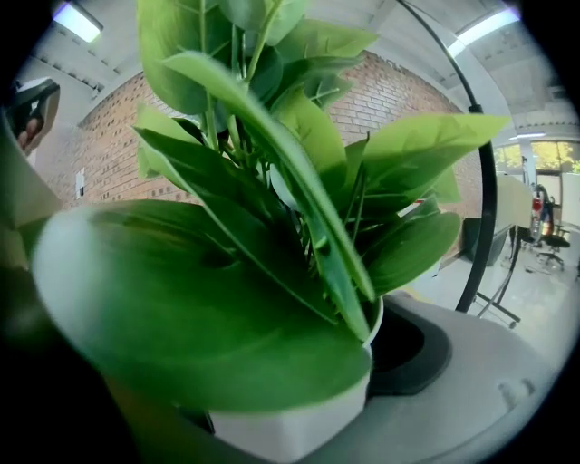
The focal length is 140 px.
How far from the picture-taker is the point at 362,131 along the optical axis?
2.615 feet

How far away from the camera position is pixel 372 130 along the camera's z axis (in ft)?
2.635
